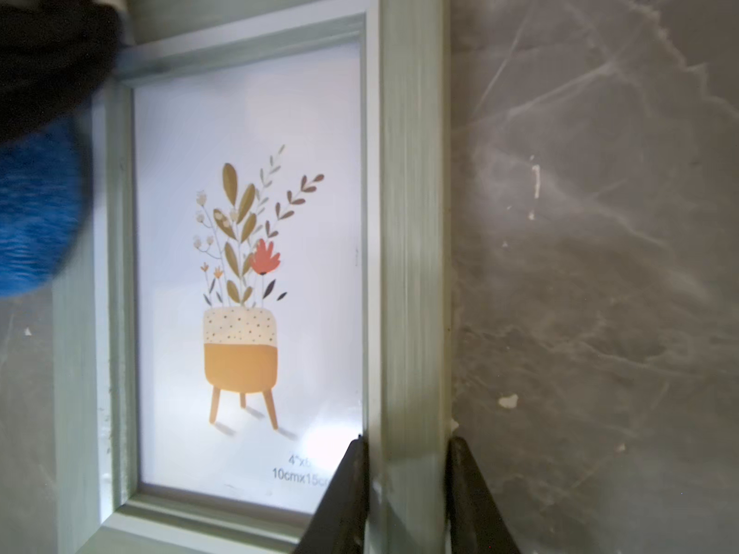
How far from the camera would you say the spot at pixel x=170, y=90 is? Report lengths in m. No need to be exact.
Roughly 0.12 m
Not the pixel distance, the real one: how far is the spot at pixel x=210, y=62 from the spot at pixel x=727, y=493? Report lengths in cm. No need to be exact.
Roughly 20 cm
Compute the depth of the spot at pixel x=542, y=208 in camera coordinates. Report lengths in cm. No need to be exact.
Roughly 9 cm
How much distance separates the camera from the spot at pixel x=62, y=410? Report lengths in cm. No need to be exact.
Roughly 14 cm
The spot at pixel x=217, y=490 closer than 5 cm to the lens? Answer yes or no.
No
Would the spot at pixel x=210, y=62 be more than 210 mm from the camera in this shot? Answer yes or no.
No
